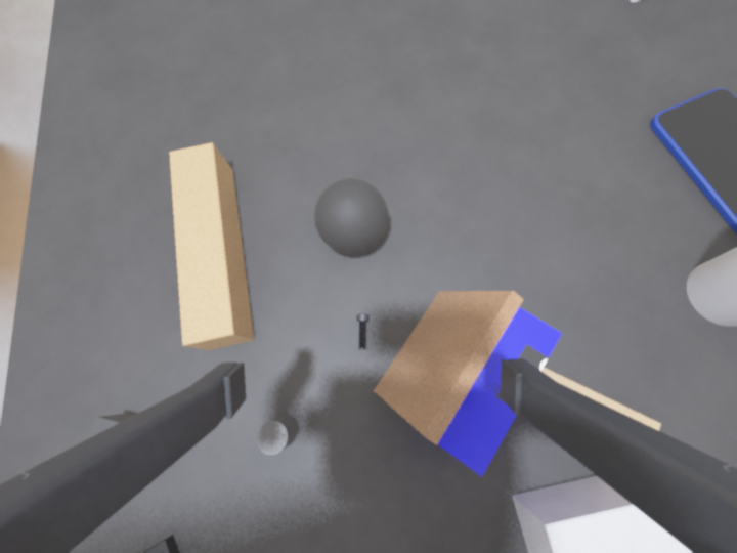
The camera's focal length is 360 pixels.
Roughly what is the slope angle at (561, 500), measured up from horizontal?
90°.

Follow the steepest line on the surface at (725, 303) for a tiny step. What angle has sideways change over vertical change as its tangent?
6°.

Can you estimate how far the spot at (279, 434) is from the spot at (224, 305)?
4 inches.

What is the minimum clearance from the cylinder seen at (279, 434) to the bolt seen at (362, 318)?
3 inches.

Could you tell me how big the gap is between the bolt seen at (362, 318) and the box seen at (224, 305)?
3 inches.

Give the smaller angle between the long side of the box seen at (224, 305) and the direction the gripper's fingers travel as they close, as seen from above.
78°.

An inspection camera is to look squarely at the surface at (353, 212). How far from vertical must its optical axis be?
22°.

